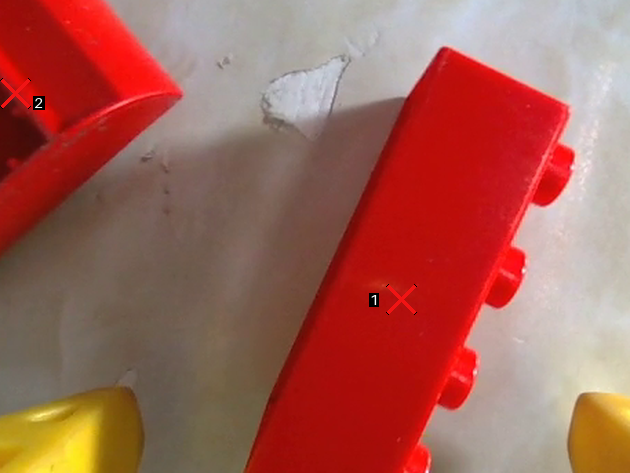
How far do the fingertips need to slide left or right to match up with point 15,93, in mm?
Left by 49 mm
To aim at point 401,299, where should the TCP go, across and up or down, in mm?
Right by 6 mm; up by 31 mm
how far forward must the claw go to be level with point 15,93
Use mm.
8 mm
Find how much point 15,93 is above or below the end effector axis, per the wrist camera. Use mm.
Up by 55 mm
